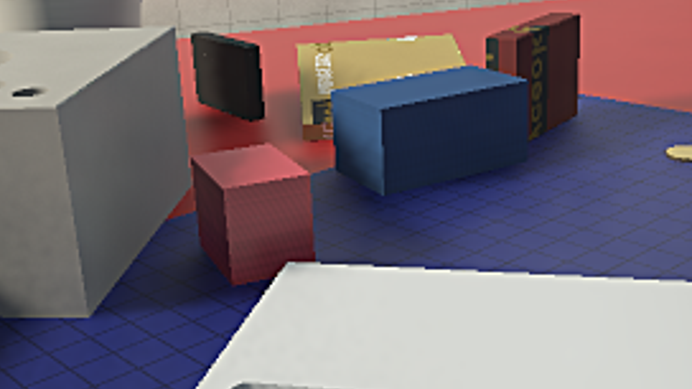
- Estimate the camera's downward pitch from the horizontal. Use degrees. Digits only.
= 19
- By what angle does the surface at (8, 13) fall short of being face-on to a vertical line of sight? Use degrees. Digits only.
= 81
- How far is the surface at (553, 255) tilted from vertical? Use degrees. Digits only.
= 90
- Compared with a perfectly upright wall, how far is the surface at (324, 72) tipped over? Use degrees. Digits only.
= 81
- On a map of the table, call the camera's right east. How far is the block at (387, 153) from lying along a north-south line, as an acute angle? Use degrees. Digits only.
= 62
